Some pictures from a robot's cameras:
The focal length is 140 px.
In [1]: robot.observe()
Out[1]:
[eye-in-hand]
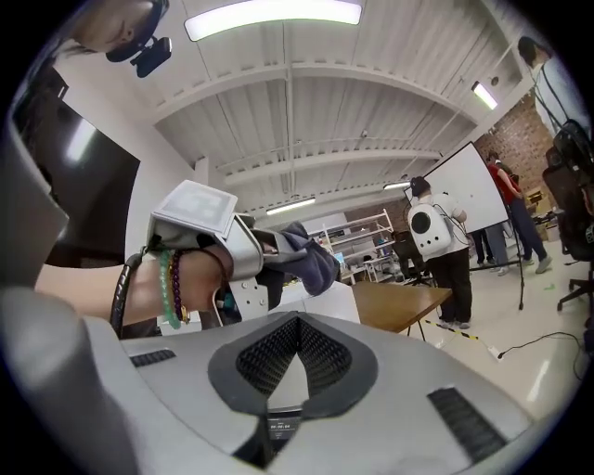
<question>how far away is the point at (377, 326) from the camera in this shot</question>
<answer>1.7 feet.</answer>
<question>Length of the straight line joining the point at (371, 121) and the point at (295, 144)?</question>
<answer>4.5 feet.</answer>
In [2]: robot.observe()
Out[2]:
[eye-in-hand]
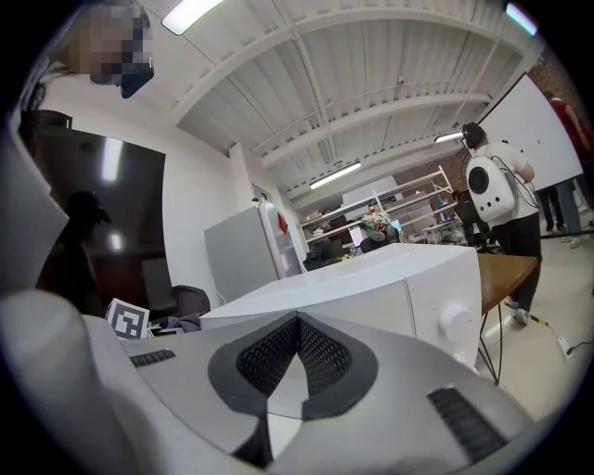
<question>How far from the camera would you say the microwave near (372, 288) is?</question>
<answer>0.4 feet.</answer>
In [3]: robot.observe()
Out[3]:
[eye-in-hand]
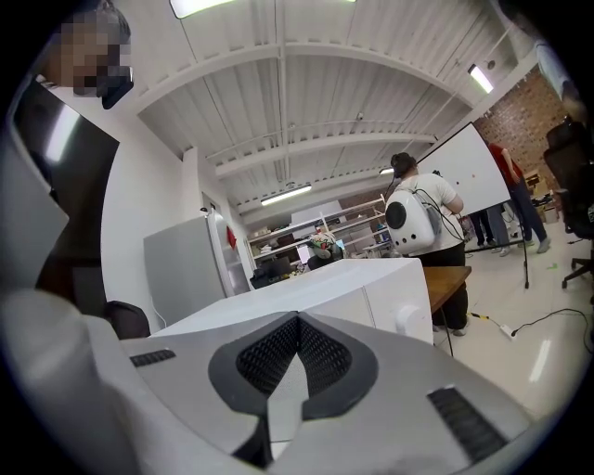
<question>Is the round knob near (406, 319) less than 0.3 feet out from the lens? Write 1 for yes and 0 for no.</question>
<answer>0</answer>
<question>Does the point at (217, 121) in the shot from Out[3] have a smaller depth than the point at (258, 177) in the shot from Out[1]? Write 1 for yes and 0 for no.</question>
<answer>1</answer>
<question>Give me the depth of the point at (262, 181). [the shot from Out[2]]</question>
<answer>6.5 feet.</answer>
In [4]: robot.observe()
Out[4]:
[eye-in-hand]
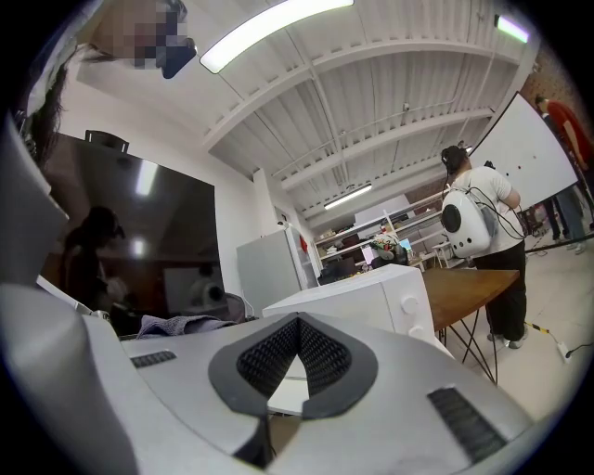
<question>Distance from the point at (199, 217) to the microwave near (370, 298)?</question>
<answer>2.5 feet.</answer>
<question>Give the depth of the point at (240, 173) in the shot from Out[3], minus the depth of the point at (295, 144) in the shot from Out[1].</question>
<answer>1.5 feet.</answer>
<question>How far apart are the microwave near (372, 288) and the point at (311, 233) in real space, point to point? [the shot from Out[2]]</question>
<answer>12.0 feet.</answer>
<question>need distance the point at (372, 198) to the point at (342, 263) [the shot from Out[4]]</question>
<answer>7.0 feet.</answer>
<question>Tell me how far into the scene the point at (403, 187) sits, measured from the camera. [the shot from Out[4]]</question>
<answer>11.0 feet.</answer>
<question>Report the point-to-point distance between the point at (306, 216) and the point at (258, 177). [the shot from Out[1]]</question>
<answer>7.1 feet.</answer>
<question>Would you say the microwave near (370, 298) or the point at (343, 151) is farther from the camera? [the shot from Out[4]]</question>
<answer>The point at (343, 151).</answer>
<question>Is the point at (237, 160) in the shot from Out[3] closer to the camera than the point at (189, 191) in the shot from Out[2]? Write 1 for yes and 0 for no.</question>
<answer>0</answer>
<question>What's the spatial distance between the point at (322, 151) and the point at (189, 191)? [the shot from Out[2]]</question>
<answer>8.3 feet.</answer>
